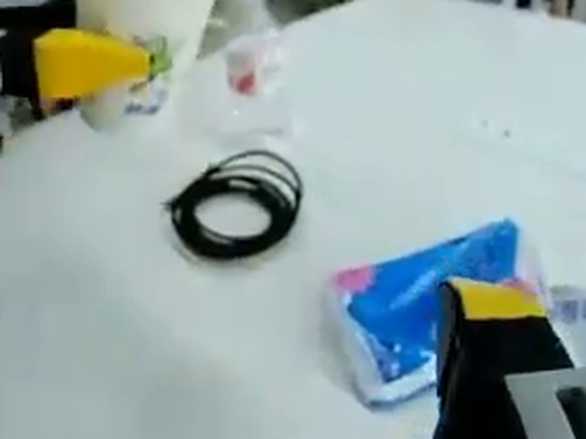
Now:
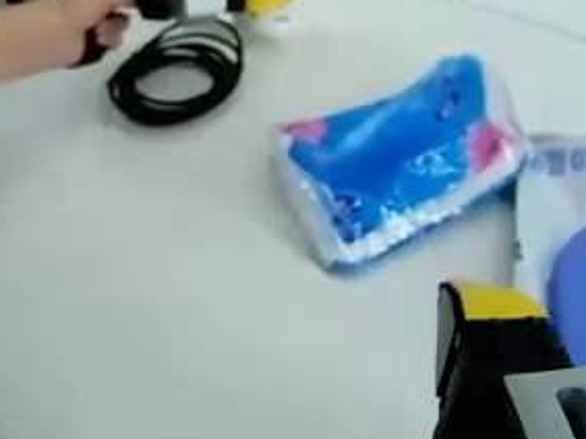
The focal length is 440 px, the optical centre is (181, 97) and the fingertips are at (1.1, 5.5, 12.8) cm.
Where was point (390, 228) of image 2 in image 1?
[424, 370]
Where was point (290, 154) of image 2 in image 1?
[346, 308]
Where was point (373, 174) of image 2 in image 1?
[413, 325]
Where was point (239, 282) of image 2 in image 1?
[290, 415]
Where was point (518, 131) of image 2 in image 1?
[541, 287]
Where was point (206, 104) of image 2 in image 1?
[263, 242]
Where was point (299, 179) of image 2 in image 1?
[349, 327]
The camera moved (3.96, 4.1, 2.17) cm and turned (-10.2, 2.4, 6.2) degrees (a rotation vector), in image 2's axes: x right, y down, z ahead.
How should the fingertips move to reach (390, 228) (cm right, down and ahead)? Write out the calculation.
In image 1: (424, 370)
Lens distortion: too large to triangulate
Estimated depth: about 18.9 cm
Right of the camera: about 10.1 cm
Down from the camera: about 6.3 cm
Offset = (right, down, depth) - fingertips = (10.1, 6.3, 18.9) - (1.1, 5.5, 12.8) = (9.0, 0.8, 6.1) cm
Between the fingers? no
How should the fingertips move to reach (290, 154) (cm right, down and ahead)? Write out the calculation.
In image 1: (346, 308)
Lens distortion: too large to triangulate
Estimated depth: about 20.9 cm
Right of the camera: about 5.4 cm
Down from the camera: about 2.8 cm
Offset = (right, down, depth) - fingertips = (5.4, 2.8, 20.9) - (1.1, 5.5, 12.8) = (4.3, -2.7, 8.1) cm
Between the fingers? no
